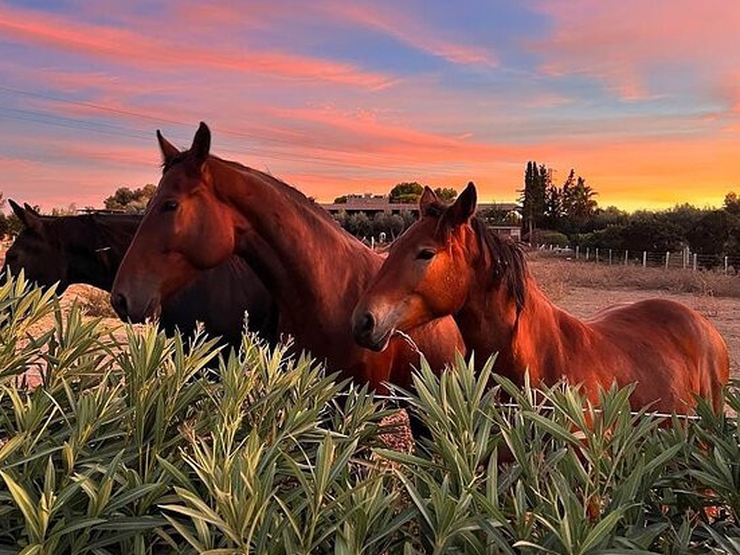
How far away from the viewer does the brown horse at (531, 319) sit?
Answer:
approx. 3.19 meters
